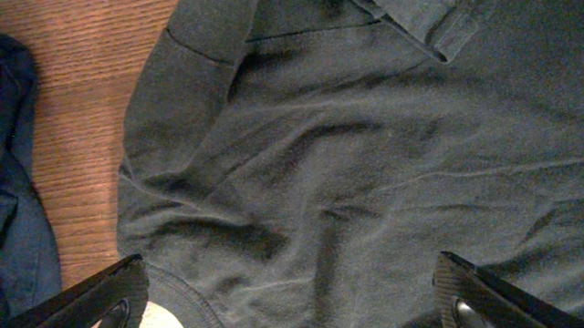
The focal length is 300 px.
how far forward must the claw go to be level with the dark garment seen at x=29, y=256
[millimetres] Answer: 57 mm.
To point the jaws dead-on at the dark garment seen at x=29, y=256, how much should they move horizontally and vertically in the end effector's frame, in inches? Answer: 5.9 in to the left, 2.0 in down.
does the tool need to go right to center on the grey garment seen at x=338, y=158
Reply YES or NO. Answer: YES.
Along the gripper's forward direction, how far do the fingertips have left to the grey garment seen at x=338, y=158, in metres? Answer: 0.078 m.
